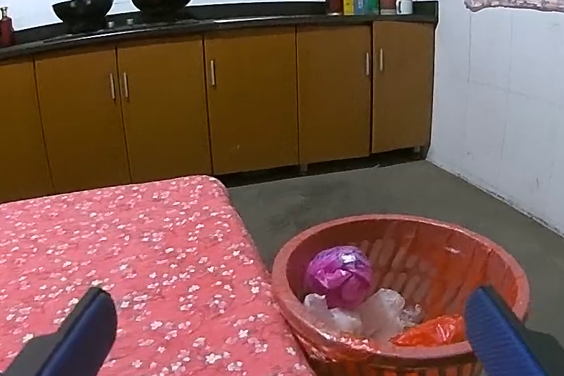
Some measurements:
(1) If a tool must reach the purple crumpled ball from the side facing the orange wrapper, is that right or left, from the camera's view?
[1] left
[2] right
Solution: 2
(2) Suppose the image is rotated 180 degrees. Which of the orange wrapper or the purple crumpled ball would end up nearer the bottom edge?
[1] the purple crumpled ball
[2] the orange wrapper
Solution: 1
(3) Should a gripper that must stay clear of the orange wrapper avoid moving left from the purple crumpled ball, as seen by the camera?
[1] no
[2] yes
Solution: 1
